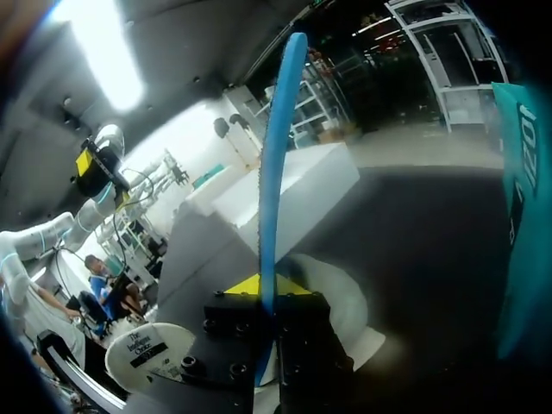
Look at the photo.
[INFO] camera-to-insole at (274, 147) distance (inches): 3
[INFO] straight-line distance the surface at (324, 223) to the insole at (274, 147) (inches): 11
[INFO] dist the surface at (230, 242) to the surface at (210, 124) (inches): 177
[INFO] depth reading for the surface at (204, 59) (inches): 111
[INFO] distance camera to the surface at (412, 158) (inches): 59
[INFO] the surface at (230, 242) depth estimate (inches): 20
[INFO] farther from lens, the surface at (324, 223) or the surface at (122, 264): surface at (122, 264)
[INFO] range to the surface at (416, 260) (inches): 6
